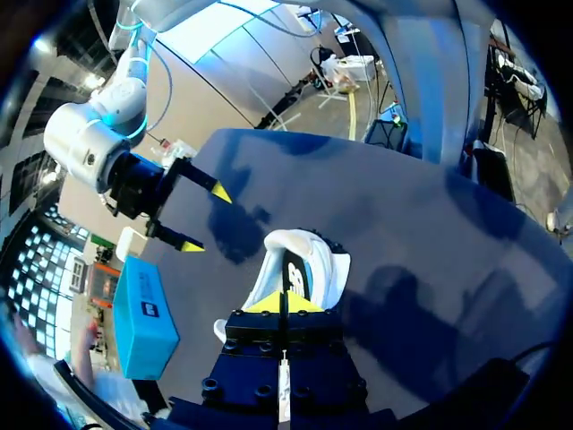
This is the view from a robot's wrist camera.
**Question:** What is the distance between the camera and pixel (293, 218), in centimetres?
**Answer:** ~35.1 cm

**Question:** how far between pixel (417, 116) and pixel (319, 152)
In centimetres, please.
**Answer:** ~40.0 cm

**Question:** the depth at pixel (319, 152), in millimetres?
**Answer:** ~385 mm

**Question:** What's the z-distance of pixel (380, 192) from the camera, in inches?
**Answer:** ~10.9 in

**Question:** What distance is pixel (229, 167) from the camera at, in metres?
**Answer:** ~0.573 m

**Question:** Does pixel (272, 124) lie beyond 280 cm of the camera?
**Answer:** No

